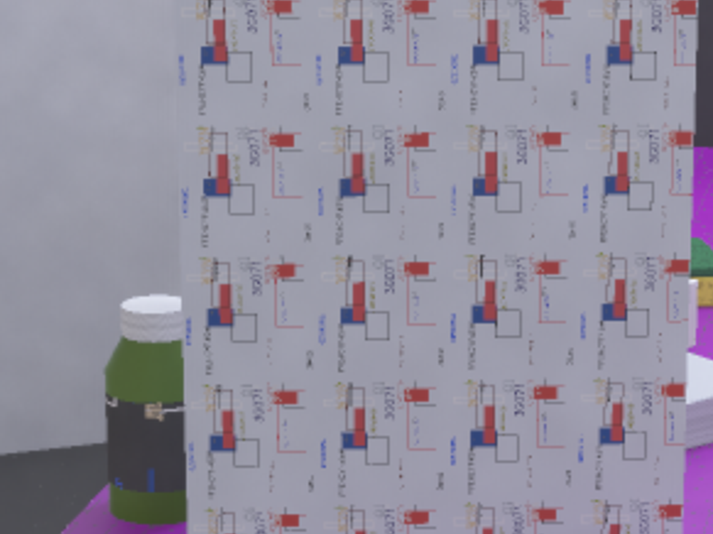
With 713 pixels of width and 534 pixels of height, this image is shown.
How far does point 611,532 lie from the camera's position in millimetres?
1123

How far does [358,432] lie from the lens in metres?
1.11

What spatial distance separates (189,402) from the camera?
43.38 inches

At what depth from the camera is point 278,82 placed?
1.07 metres

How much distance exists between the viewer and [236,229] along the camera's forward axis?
1.08 meters

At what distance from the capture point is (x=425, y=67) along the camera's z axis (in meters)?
1.07

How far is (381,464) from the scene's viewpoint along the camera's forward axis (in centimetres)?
111.1
